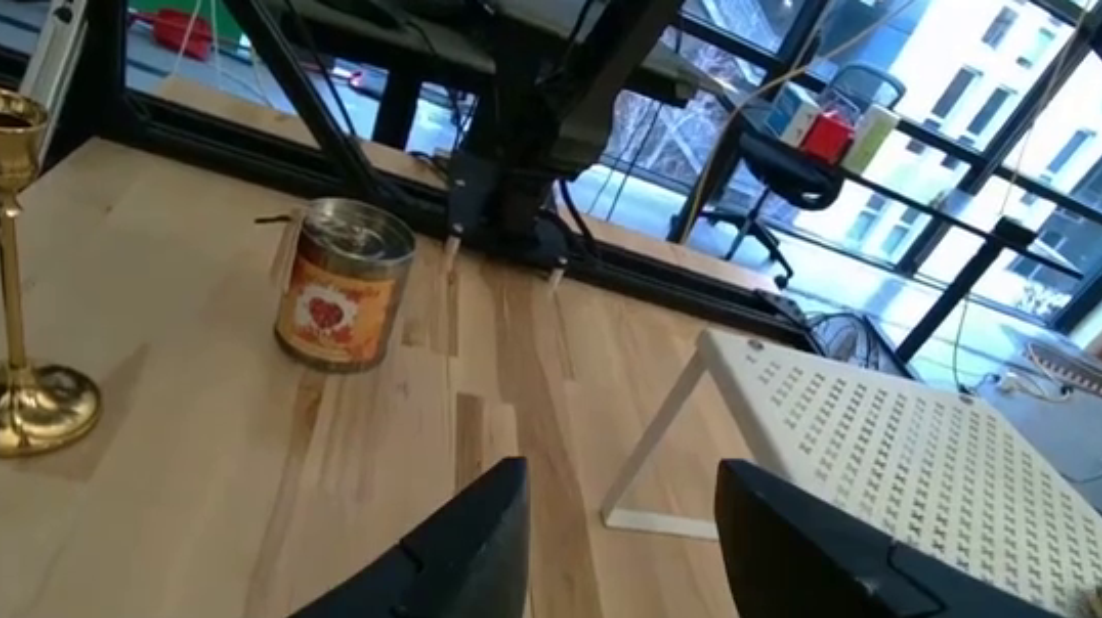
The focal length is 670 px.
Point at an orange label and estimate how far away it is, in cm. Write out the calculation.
Position in the image: (334, 305)
Endpoints: (281, 301), (383, 326)
Apparent size = sqrt((383 - 281)^2 + (326 - 301)^2) = 105 px
Real size: about 6.5 cm
Distance = focal length * real size / apparent size = 670 * 6.5 / 105 = 41.5 cm
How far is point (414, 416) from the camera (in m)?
0.443
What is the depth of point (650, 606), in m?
0.397
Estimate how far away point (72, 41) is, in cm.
48.6
